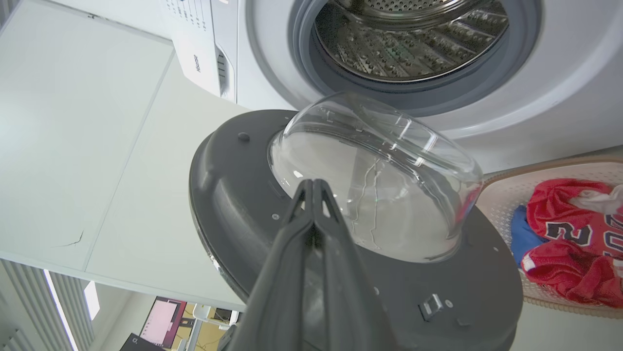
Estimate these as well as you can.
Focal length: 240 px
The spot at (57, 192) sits 33 in from the camera.
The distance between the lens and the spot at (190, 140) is 39 in.
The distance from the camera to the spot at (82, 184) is 34 in.
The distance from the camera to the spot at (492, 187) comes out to 20 in.
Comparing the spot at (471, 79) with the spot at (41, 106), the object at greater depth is the spot at (41, 106).
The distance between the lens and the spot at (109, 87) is 38 in.
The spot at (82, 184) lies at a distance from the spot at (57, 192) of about 4 in.
